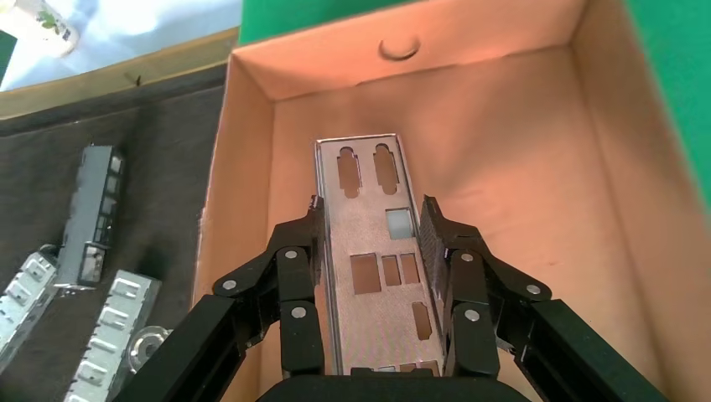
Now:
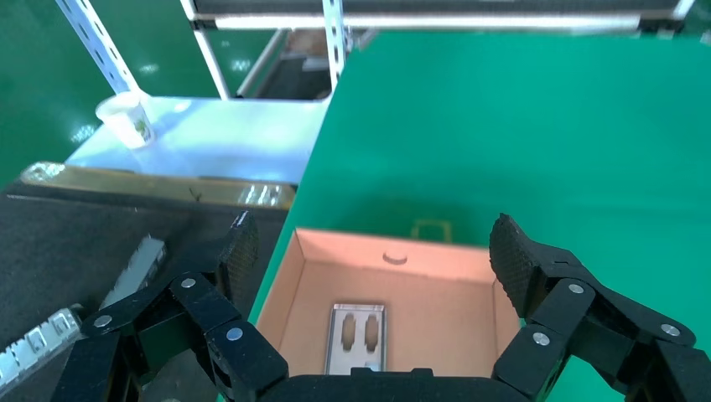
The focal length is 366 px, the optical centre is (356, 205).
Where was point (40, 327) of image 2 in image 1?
[17, 278]
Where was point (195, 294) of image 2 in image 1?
on the gripper
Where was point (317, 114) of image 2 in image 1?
out of view
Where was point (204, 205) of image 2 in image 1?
[148, 88]
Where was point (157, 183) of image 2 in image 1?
[88, 82]
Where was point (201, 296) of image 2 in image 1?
on the gripper
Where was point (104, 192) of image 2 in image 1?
[34, 112]
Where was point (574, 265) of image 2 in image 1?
on the gripper
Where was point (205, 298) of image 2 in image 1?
on the gripper
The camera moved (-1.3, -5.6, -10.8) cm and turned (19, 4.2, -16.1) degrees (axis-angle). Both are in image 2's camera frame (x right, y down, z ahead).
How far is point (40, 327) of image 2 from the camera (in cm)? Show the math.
Same point in image 1: (17, 278)
Lens distortion: small
Without the rotation = (17, 278) rotated by (-19, -4.2, 16.1) degrees = (-97, 303)
Parallax in x = -97 − 40 = -137 px
Pixels from centre = -97 − 356 = -453 px
Depth = (focal length × move right − pixels from centre × move ahead) ÷ parallax = (366 × (-1.3) − (-453) × (-10.8)) ÷ (-137) = (-475.8 − 4892.4) ÷ (-137) = -5368.2 ÷ (-137) = 39.2 cm
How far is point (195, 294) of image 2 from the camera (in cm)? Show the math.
Same point in image 1: it moves with the camera, so can't triangulate
Depth by eye ≈ 10.2 cm
